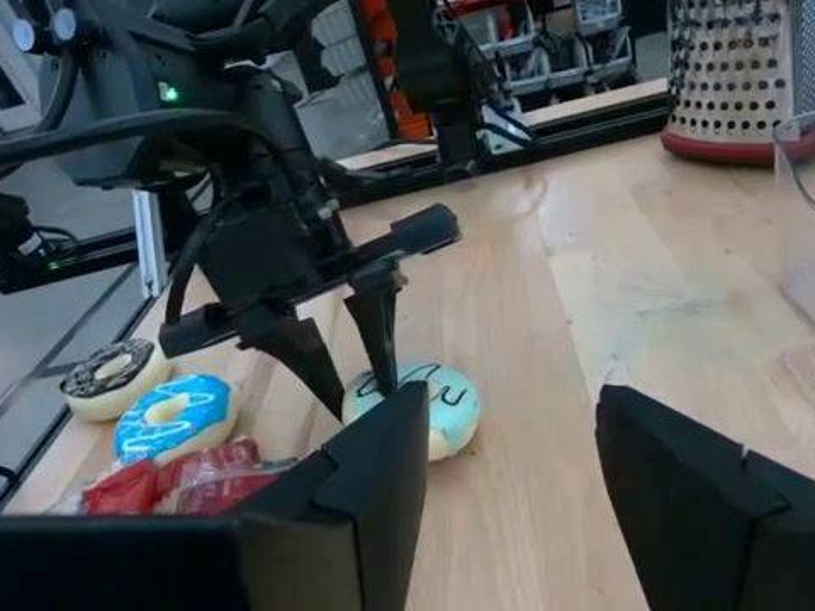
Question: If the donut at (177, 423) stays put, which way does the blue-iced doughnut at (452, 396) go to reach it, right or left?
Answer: left

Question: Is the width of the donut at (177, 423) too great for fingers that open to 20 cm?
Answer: no

